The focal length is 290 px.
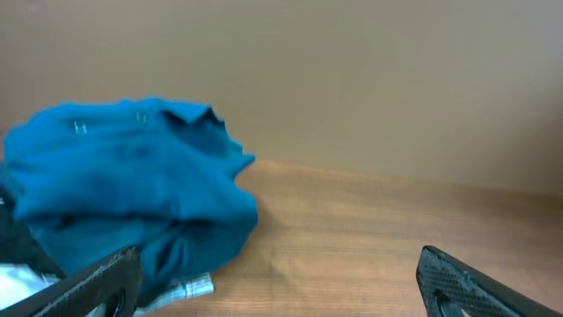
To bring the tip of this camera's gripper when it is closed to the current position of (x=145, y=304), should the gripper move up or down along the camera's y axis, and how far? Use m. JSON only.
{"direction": "down", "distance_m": 0.124}

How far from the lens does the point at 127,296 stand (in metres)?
0.087

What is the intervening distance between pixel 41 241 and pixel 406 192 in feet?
2.218

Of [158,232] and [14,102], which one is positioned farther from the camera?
[14,102]

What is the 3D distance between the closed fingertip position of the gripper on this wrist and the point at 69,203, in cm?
24.8

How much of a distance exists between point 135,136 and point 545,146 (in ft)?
3.169

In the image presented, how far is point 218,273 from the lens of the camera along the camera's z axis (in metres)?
0.386

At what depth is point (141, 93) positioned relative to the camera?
57.9 centimetres

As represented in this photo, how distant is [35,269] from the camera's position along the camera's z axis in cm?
29.1

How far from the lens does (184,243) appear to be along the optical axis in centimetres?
31.7

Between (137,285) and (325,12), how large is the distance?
21.94 inches

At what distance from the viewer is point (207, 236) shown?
344mm

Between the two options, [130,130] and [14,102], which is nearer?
[130,130]

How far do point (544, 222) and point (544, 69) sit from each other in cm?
36.8

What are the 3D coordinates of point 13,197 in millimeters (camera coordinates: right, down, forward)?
(-249, 36, 263)

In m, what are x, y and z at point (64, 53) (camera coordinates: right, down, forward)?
(-0.407, -0.198, 0.529)

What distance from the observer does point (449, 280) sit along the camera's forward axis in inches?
3.06

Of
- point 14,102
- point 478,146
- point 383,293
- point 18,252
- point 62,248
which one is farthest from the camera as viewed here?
point 478,146

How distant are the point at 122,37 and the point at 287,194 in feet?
1.409

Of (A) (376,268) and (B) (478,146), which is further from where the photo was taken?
(B) (478,146)

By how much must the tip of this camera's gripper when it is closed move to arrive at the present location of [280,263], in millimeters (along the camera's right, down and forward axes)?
(-2, 121, 328)

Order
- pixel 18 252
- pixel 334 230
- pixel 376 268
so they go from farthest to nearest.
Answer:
1. pixel 334 230
2. pixel 376 268
3. pixel 18 252

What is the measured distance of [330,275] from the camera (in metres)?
0.422

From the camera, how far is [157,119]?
0.333 metres

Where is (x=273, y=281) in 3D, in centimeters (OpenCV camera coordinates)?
(-1.2, 16.8, 39.3)

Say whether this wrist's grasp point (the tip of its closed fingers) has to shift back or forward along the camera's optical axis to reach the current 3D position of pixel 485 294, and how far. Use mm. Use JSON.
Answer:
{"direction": "back", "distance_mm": 30}

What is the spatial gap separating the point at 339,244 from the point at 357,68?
0.358 metres
